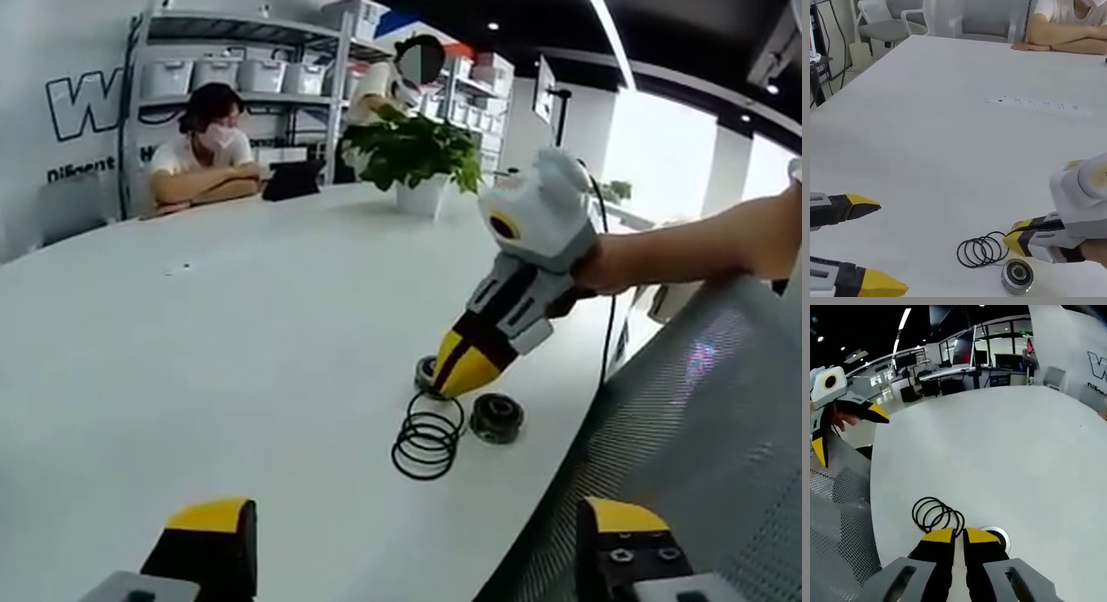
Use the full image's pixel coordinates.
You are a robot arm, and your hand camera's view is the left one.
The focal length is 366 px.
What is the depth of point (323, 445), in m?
0.25
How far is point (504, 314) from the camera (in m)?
0.29
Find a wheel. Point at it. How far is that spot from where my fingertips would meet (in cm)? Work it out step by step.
Where the fingertips would meet: at (439, 507), depth ≈ 11.6 cm
Wheel: at (495, 420), depth ≈ 27.3 cm
Ahead = object depth - fingertip depth = 27.3 - 11.6 = 15.7 cm
Right of the fingertips ≈ 4.8 cm
Down from the fingertips ≈ 0.5 cm
Distance = √(ahead² + right² + down²) = √(15.7² + 4.8² + 0.5²) = 16.4 cm
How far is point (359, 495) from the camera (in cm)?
21.8
